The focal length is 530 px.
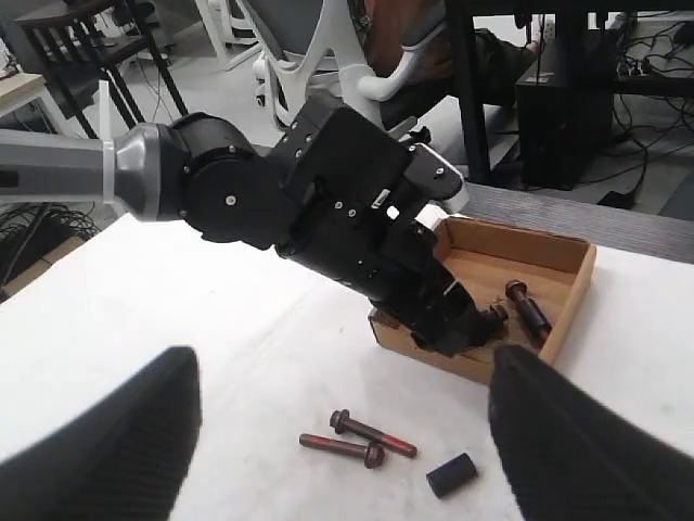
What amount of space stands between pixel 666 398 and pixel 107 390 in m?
0.502

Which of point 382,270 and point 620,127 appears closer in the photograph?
point 382,270

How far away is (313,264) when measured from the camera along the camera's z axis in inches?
14.28

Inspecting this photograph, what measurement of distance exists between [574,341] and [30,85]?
5.598ft

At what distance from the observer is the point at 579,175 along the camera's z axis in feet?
5.695

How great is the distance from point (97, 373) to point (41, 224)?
1.773m

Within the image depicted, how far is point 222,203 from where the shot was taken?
33.1cm

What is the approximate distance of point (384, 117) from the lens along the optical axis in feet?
5.058

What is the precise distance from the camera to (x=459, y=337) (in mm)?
397

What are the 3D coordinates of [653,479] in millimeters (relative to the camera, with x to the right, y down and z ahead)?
(40, 31, 70)

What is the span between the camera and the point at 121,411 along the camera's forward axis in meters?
0.087

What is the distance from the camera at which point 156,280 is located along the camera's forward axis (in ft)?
2.209

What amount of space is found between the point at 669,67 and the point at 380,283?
86.18 inches

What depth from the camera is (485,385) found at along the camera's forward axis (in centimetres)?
44.1

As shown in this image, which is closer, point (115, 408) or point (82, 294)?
point (115, 408)

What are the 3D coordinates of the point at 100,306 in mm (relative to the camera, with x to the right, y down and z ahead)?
(-304, 85, 660)

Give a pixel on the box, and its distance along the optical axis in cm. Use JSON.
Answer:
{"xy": [564, 255], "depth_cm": 50.3}

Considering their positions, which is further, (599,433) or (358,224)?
(358,224)
